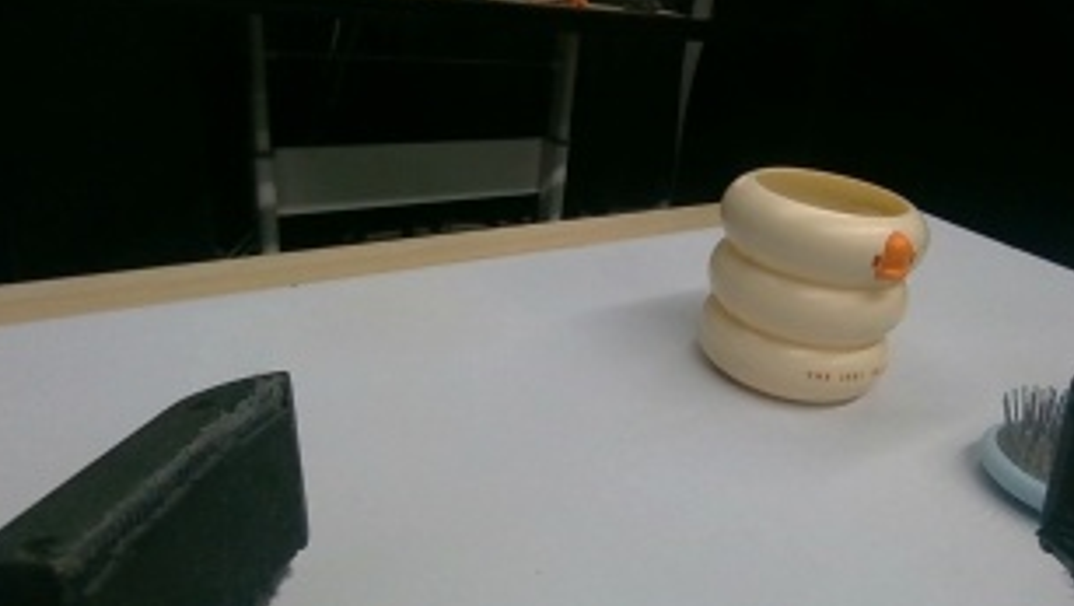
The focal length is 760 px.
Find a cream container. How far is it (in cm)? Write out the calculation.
Location: (809, 285)
Edges: (712, 258), (904, 314)
Span in the image = sqrt((904 - 712)**2 + (314 - 258)**2) = 200 px
Actual span ~ 9.8 cm
Depth = focal length * actual span / span in the image = 760 * 9.8 / 200 = 37.2 cm
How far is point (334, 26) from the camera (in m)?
1.616
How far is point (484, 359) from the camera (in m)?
0.388
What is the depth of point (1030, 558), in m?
0.308
